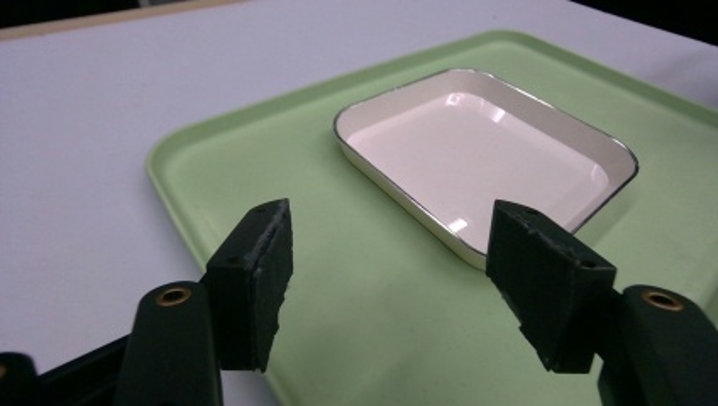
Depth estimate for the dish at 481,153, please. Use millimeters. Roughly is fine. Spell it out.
two hundred fifty-two millimetres

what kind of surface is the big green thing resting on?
it's resting on a plain, pale whitish tabletop.

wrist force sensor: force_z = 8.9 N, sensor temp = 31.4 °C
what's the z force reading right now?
the z force is reading 8.9 N.

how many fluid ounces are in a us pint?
there are 16 us fluid ounces in a us pint.

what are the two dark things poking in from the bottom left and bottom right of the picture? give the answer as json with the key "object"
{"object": "gripper fingers"}

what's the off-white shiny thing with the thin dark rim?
a shallow rectangular dish

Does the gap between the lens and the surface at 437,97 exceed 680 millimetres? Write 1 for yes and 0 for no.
0

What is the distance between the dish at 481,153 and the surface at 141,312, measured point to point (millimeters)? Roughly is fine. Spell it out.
two hundred thirty-two millimetres

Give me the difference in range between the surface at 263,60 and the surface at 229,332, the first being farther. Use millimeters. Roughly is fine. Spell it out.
two hundred seventy-two millimetres

